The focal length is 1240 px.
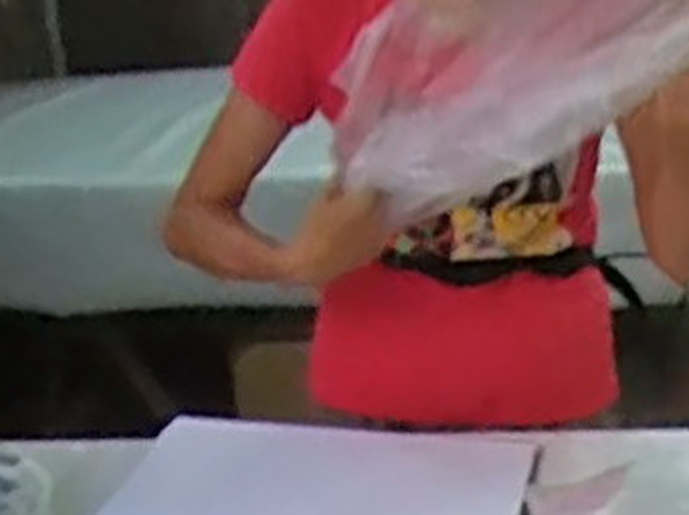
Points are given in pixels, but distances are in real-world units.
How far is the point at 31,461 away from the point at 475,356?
17.96 inches

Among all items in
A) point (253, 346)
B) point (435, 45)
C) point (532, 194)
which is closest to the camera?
point (435, 45)

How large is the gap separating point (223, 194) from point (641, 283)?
53.8cm

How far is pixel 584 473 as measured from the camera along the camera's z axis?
1.14 metres

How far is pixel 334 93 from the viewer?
3.681ft

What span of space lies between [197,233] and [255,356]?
4.817 feet

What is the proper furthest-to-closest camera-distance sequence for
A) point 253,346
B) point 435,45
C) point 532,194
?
1. point 253,346
2. point 532,194
3. point 435,45

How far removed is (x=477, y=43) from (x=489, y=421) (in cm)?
44.4

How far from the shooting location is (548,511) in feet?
3.57

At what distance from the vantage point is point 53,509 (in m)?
1.15

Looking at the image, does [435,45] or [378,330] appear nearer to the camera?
[435,45]

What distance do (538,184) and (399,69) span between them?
202 millimetres

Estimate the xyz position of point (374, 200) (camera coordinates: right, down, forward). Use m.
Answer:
(0.026, -0.048, 1.071)

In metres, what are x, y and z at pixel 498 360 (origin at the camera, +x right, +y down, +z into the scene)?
(0.160, 0.107, 1.289)

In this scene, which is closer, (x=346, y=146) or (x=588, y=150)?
(x=346, y=146)

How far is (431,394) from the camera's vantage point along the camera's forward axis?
1.30 m

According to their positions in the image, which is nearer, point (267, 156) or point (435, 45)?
point (435, 45)

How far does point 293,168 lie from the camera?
4.119 ft

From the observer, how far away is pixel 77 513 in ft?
3.85

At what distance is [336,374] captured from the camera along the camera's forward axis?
1.28 meters

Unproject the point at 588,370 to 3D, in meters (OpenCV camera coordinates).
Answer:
(0.256, 0.118, 1.291)

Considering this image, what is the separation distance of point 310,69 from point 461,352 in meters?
0.33

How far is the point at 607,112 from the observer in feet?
3.11
